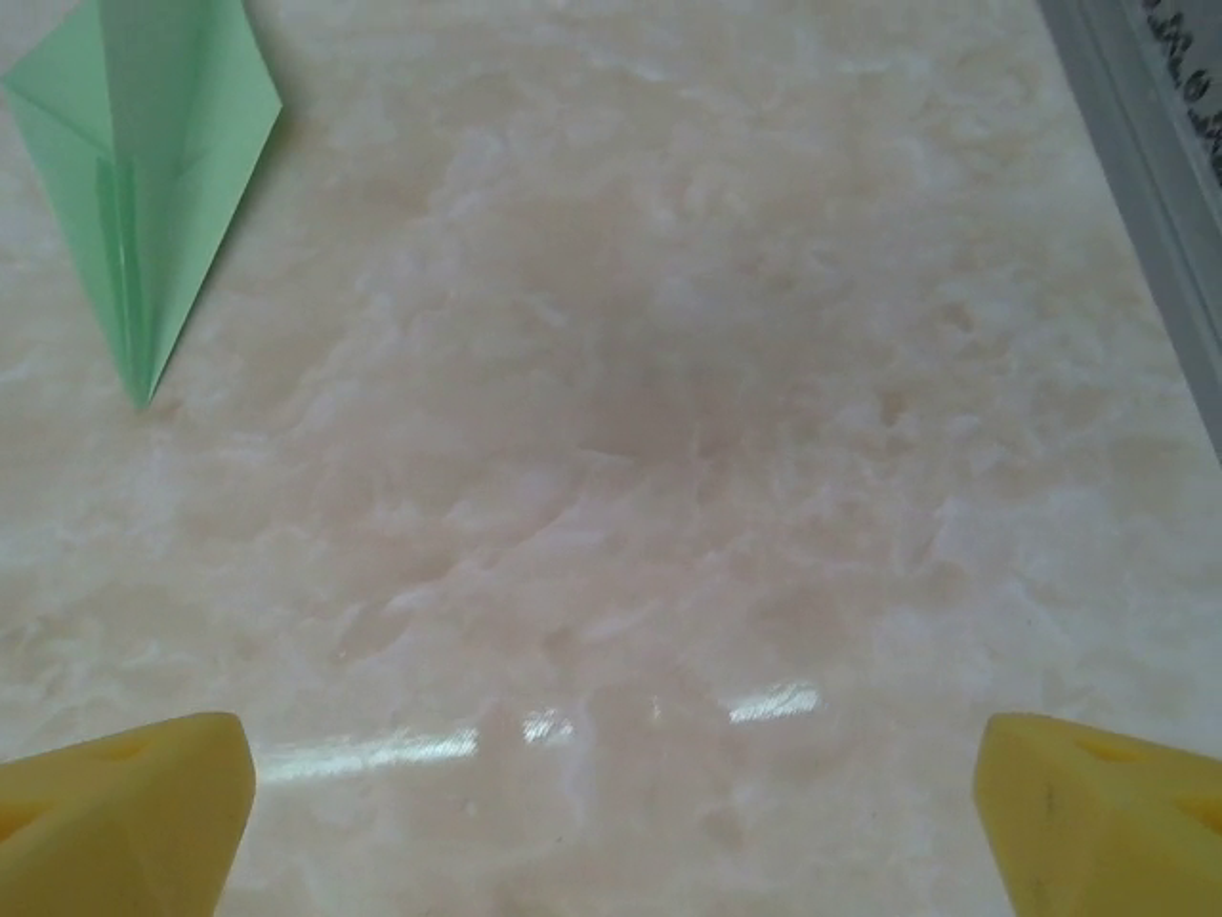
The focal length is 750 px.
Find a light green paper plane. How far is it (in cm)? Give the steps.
Pixel: (146, 104)
Edges: (61, 225), (266, 141)
Size in the image = √((266 - 61)² + (225 - 141)²) = 222 px
Real size ≈ 8.4 cm
Depth = focal length · real size / size in the image = 750 · 8.4 / 222 = 28.4 cm
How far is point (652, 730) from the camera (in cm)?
24.6
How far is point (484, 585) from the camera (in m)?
0.257
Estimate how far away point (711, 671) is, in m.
0.252
